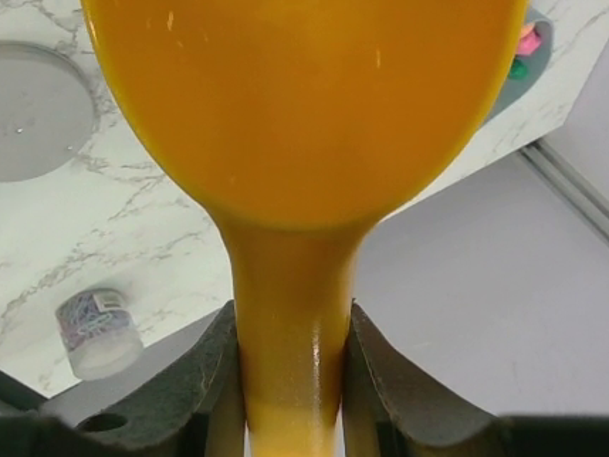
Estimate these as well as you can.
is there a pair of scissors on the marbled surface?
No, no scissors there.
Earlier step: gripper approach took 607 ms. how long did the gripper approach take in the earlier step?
607 ms
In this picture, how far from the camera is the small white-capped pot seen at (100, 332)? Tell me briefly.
Approximately 44.8 cm.
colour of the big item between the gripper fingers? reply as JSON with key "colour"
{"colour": "orange"}
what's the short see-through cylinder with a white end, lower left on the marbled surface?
It's a small clear container with a white lid.
